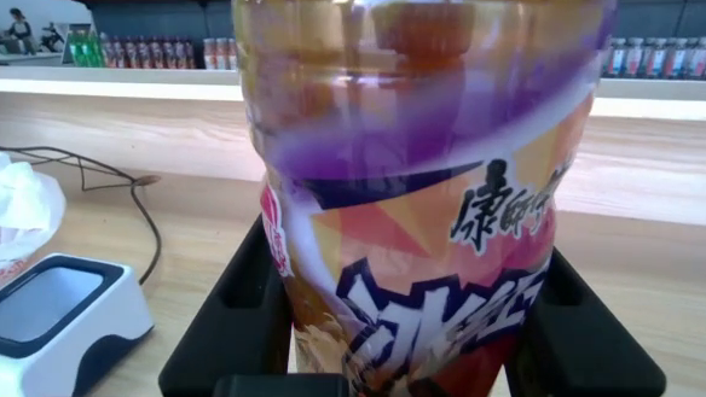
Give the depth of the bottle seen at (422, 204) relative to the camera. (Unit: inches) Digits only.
2.5
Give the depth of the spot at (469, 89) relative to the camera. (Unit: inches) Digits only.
2.2
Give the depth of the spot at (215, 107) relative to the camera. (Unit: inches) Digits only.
24.8
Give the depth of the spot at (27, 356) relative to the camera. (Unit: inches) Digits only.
10.2
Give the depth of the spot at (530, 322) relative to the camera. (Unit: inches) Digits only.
3.1
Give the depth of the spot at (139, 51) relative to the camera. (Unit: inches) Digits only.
82.1
